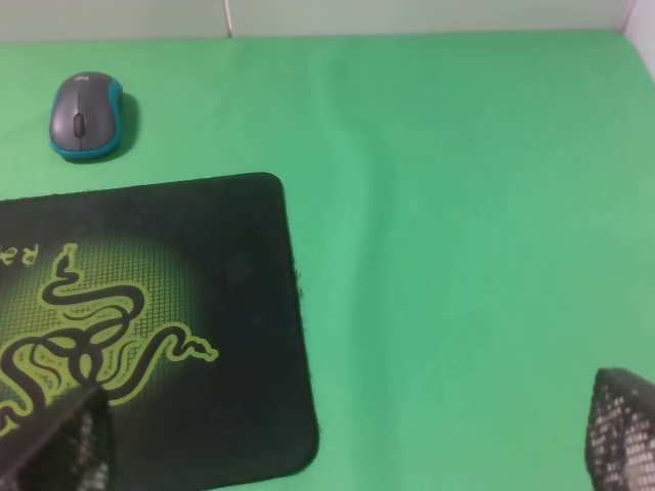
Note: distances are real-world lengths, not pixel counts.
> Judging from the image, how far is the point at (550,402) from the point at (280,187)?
25.5 cm
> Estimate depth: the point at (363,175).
51.3 cm
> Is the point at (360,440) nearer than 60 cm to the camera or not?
yep
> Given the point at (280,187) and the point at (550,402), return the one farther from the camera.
the point at (280,187)
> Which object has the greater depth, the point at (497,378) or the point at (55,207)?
the point at (55,207)
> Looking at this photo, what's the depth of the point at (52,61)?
61.7 cm
